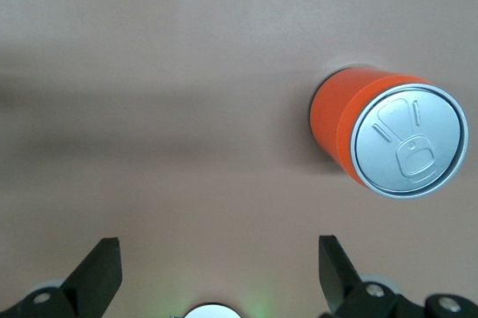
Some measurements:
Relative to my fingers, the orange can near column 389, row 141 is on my right.
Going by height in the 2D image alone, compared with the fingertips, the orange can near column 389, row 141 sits higher.
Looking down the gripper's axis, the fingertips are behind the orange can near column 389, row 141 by 0.287 m.
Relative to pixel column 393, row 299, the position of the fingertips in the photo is higher.
